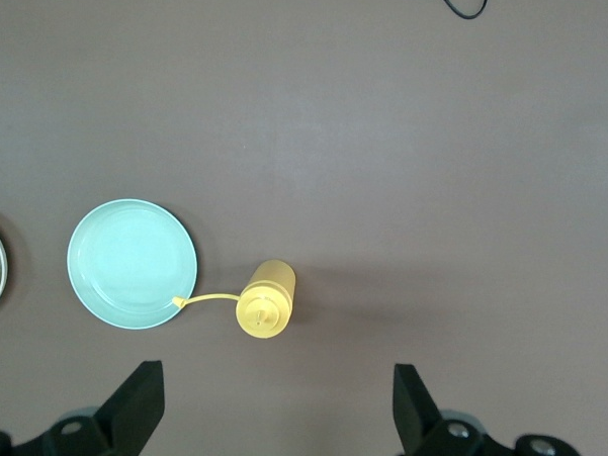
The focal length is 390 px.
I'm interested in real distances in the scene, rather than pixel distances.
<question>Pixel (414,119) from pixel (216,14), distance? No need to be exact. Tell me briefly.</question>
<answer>I get 0.33 m.</answer>
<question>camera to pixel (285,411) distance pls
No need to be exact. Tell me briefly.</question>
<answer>About 0.63 m from the camera.</answer>
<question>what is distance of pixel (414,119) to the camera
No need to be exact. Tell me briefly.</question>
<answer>Pixel (414,119) sits about 0.57 m away.</answer>
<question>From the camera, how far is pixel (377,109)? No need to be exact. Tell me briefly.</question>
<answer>It's roughly 0.57 m from the lens.</answer>
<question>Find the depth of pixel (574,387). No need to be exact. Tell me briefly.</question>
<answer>0.60 m, roughly.</answer>
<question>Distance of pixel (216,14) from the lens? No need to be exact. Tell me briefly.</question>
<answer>Depth: 0.57 m.</answer>
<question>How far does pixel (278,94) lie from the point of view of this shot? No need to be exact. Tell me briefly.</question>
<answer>0.58 m.</answer>
